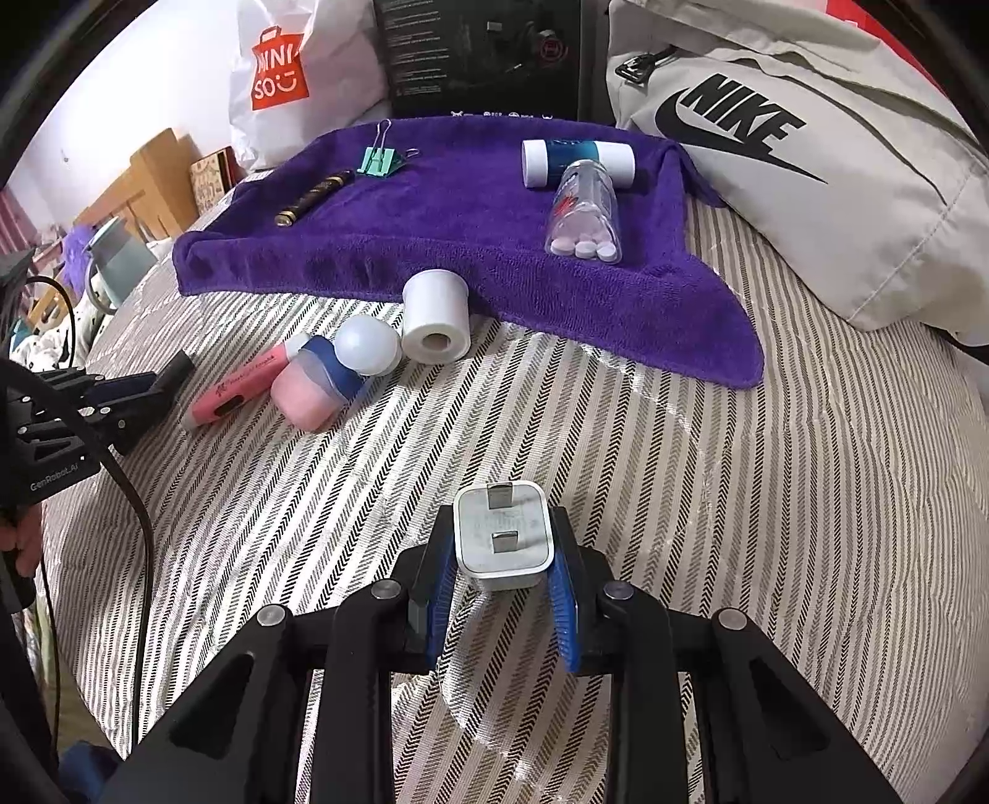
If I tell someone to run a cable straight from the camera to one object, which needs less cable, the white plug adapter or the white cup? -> the white plug adapter
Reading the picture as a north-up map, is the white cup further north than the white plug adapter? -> yes
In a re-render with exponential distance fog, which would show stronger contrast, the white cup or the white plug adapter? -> the white plug adapter
